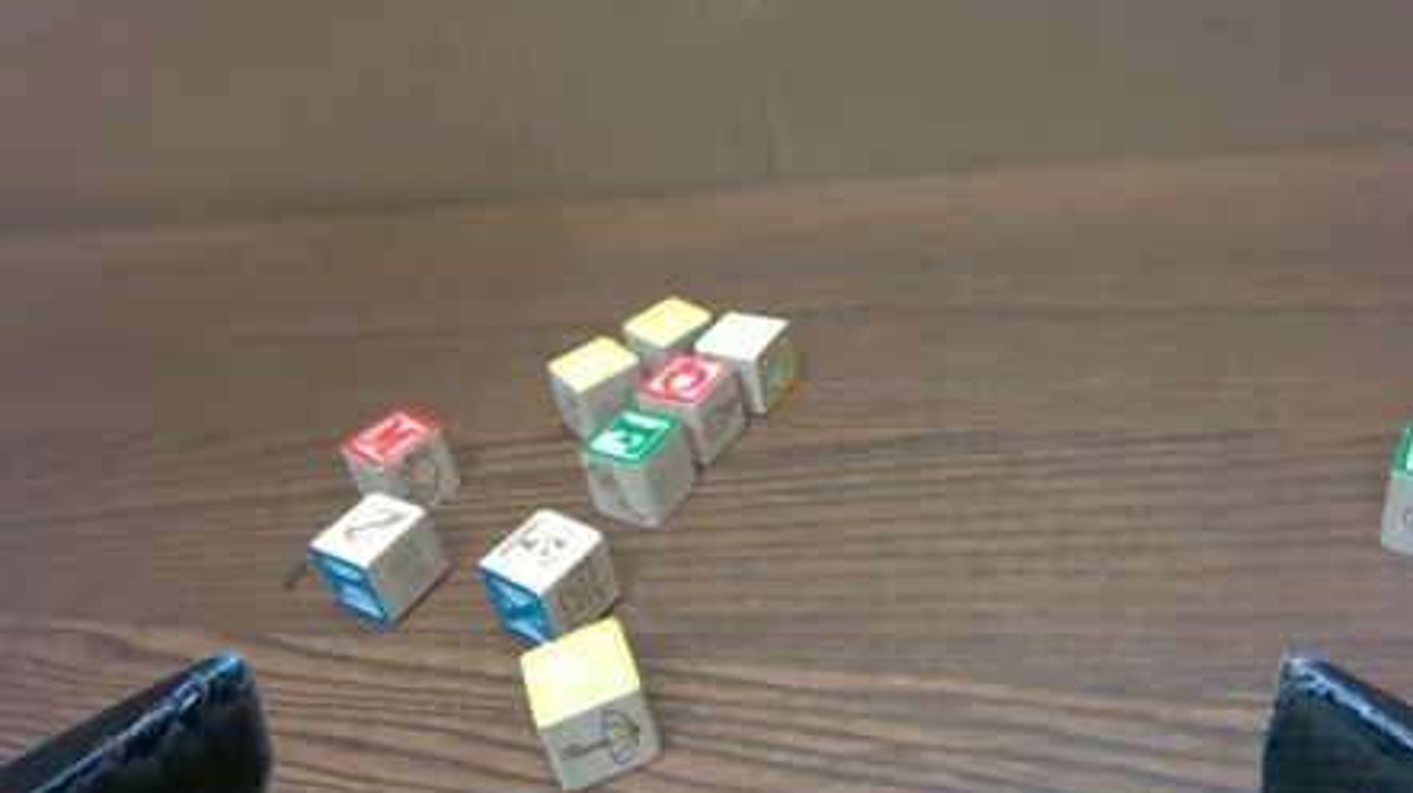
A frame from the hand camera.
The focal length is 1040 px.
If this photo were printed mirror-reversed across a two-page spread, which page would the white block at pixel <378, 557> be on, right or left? Right.
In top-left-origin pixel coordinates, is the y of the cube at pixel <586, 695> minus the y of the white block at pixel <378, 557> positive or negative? Positive.
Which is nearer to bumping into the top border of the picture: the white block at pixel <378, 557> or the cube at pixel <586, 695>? The white block.
